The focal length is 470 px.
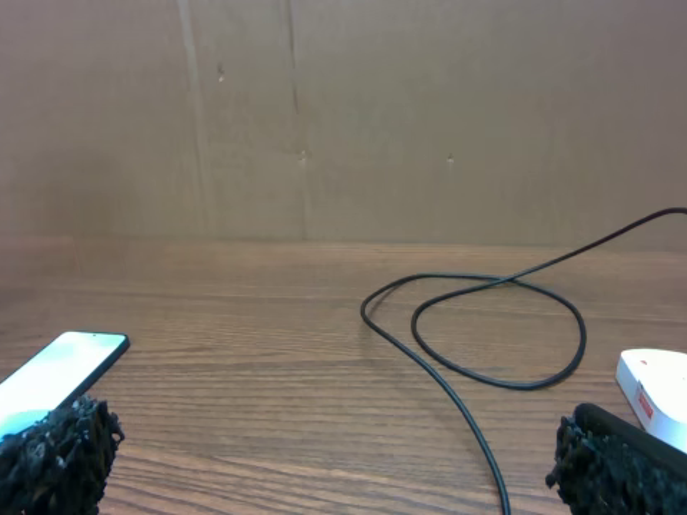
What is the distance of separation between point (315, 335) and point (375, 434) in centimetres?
13.5

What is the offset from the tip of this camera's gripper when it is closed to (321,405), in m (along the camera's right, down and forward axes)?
(-0.017, 0.081, 0.268)

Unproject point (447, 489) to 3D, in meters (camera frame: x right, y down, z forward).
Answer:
(0.065, 0.145, 0.289)

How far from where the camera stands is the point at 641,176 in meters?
0.55

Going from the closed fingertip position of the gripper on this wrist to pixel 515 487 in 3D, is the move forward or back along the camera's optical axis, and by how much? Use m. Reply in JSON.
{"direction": "forward", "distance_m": 0.194}

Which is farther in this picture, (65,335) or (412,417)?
(65,335)

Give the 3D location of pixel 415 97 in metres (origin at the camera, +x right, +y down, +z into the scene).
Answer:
(0.088, -0.194, 0.562)

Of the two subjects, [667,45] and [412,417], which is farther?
[667,45]

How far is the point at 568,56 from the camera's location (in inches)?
20.33

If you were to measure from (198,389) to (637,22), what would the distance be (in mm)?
577

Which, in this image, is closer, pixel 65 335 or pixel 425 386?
pixel 425 386

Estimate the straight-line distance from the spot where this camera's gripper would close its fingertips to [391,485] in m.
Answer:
0.23

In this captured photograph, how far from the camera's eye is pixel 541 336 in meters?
0.43

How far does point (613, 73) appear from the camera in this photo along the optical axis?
515mm

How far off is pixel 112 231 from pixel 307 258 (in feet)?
1.08

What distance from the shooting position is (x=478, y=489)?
0.945 ft

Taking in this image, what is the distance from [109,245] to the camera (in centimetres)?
68.9

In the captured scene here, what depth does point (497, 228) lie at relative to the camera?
608mm

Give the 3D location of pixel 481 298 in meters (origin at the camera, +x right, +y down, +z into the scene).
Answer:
(0.148, 0.044, 0.497)

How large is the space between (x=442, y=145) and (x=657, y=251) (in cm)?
29.9

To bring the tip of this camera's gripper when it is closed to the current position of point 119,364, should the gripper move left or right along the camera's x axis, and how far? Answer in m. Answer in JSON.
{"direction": "left", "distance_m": 0.205}

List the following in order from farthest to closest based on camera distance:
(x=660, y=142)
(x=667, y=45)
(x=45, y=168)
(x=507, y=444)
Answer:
(x=45, y=168) → (x=660, y=142) → (x=667, y=45) → (x=507, y=444)

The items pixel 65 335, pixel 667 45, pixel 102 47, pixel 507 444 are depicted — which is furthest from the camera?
pixel 102 47

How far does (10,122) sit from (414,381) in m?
0.69

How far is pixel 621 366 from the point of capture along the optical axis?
35.9 cm

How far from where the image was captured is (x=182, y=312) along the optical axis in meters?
0.50

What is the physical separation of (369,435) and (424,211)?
352 mm
